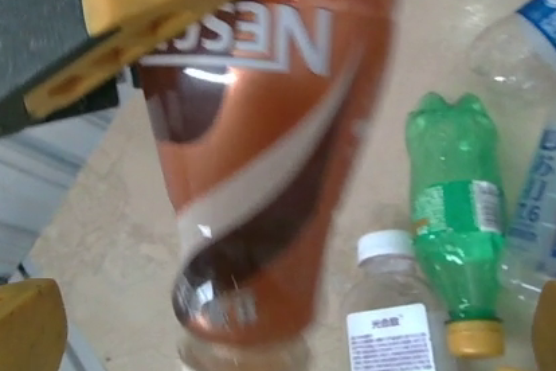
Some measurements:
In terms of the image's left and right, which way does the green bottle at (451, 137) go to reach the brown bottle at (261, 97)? Left
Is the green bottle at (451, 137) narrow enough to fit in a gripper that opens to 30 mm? Nope
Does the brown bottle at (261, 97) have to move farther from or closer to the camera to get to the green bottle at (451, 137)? Farther
